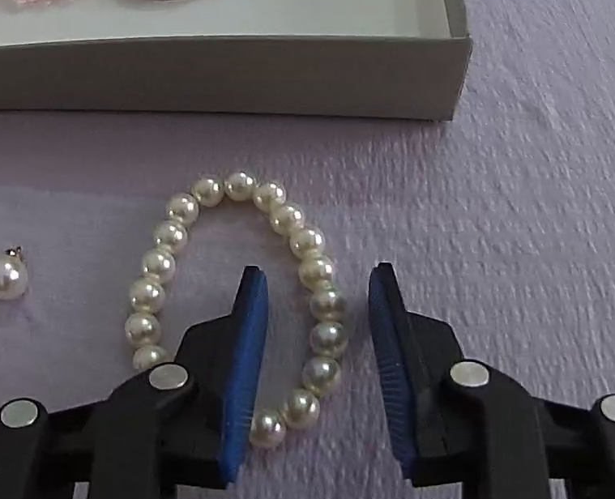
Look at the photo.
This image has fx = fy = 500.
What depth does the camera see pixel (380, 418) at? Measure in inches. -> 4.6 inches
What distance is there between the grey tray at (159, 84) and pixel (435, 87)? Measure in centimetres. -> 8.7 centimetres
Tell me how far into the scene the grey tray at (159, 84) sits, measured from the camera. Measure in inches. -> 5.9 inches
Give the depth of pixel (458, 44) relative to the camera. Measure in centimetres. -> 12.8 centimetres
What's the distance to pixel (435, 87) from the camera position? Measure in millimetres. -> 142 millimetres
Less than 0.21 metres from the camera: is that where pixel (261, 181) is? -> yes
